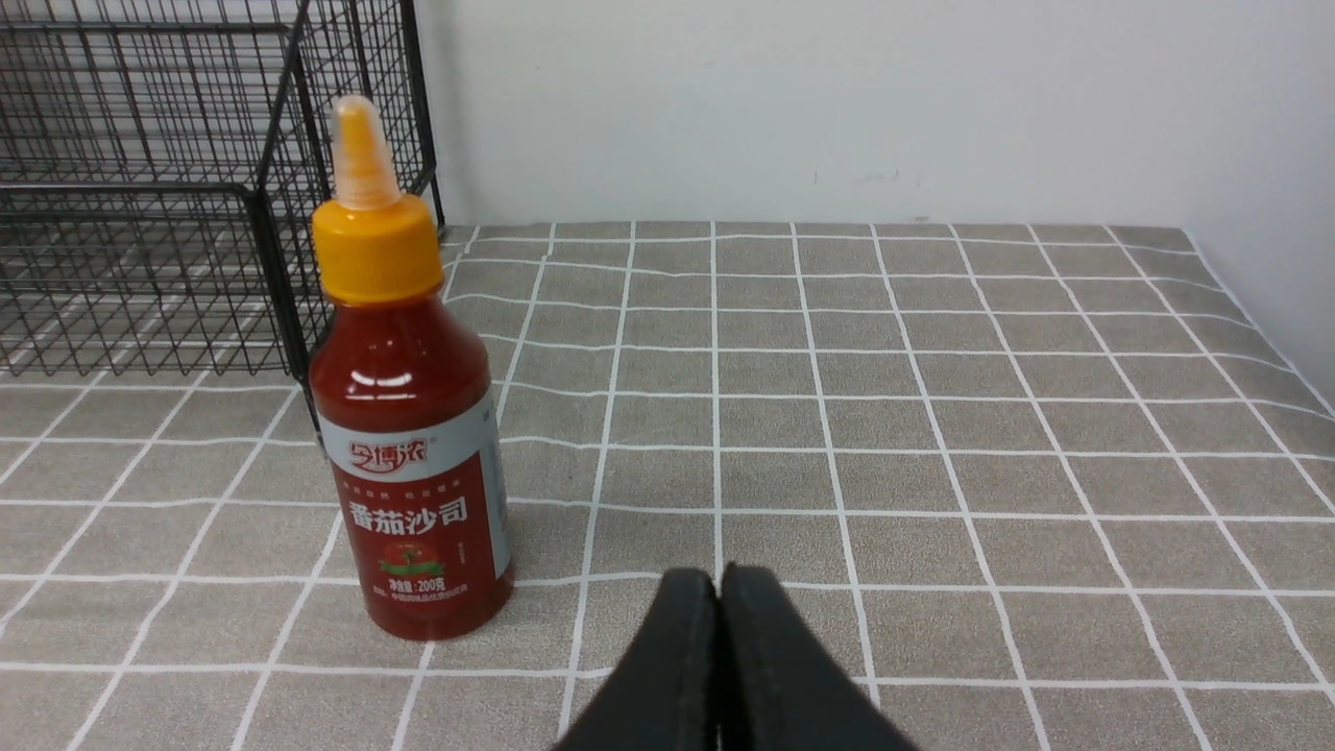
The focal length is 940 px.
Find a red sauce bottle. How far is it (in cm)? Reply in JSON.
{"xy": [401, 377], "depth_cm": 27.1}
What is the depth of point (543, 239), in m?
0.573
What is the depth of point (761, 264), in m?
0.553
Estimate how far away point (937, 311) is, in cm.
51.3
